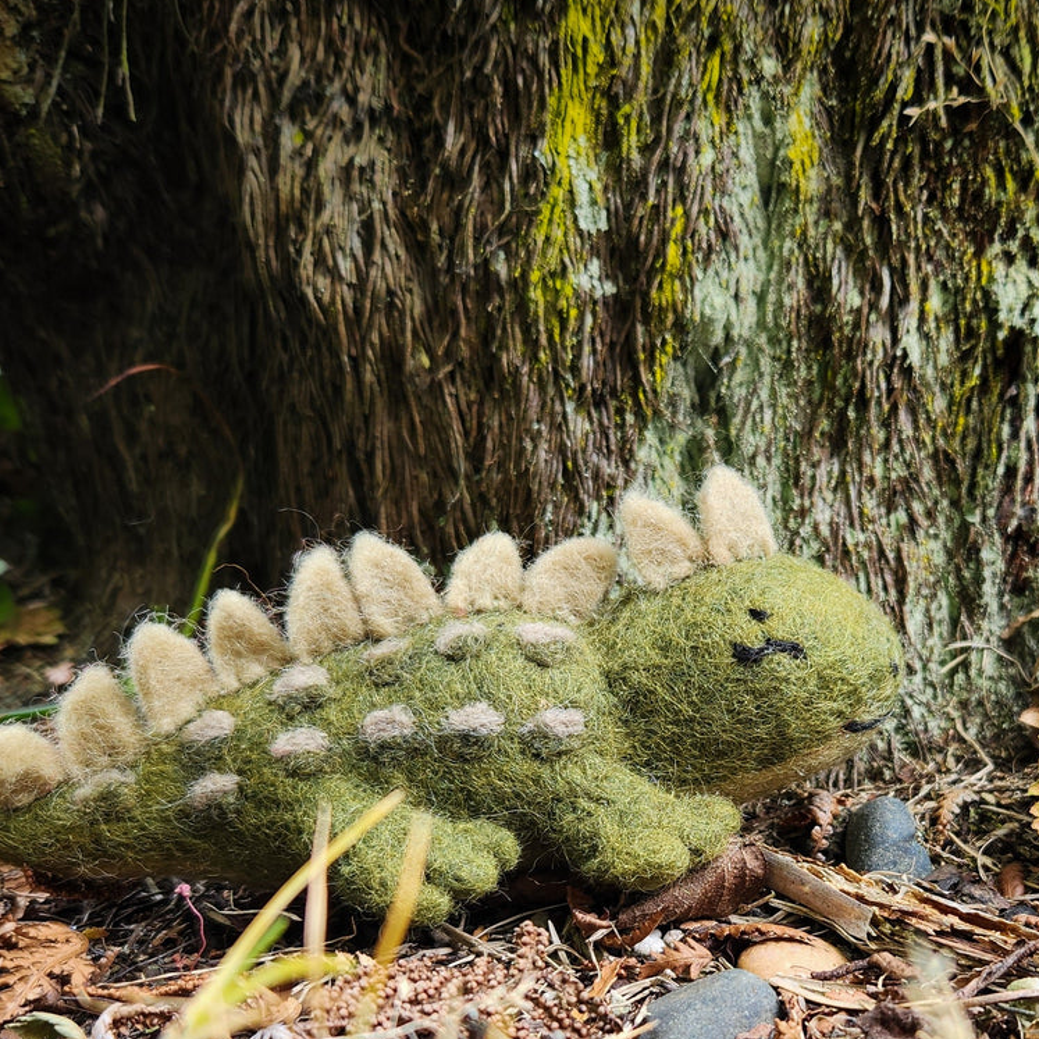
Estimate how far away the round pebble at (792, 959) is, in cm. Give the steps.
Edges: (737, 966), (839, 951)
Physical span ≈ 2.0 cm
Span in the image = √((839 − 737)² + (966 − 951)²) = 103 px
Focal length ≈ 1340 px
Depth = focal length × physical span / span in the image = 1340 × 2.0 / 103 = 26.0 cm
